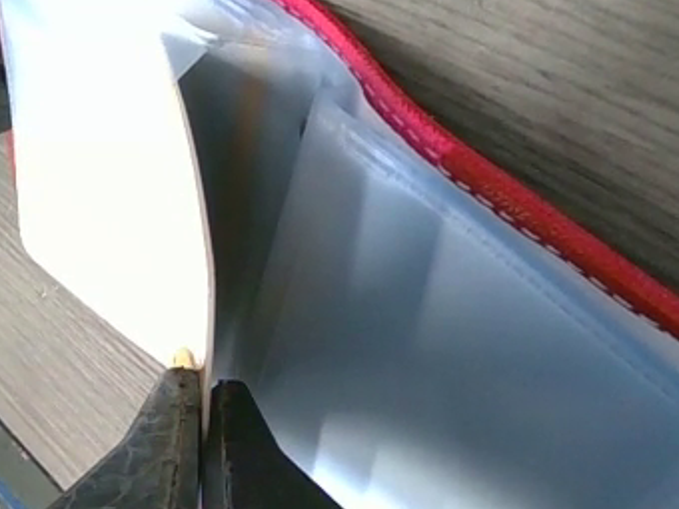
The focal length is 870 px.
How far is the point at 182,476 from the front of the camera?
0.093 m

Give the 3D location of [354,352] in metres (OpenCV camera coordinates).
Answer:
(0.002, 0.015, 0.133)

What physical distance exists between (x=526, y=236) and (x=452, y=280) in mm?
11

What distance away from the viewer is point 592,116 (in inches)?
3.85

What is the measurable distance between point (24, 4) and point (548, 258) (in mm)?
97

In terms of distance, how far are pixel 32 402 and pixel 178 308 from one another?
0.515 ft

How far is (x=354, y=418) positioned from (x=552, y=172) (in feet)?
0.181

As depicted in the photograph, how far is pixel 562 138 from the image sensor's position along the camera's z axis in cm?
10.1

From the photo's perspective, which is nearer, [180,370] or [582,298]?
[582,298]

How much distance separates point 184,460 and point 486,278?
4.4cm

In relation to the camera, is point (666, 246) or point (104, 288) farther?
point (104, 288)

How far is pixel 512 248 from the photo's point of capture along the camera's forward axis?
107mm

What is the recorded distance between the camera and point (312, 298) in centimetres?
13.5

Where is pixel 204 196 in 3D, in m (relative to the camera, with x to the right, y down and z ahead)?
(-0.022, -0.009, 0.139)

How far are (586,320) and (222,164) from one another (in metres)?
0.059

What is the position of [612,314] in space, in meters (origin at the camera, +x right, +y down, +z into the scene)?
(0.030, 0.007, 0.102)

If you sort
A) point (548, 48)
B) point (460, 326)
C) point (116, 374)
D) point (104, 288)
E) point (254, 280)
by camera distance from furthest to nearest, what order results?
point (116, 374), point (104, 288), point (254, 280), point (460, 326), point (548, 48)

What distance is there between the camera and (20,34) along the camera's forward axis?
0.487 ft

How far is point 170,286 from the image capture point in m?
0.159

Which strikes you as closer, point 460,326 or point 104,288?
point 460,326

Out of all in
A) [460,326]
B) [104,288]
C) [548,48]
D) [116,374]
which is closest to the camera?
[548,48]

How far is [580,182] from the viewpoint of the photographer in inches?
4.04

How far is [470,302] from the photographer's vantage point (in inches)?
4.53
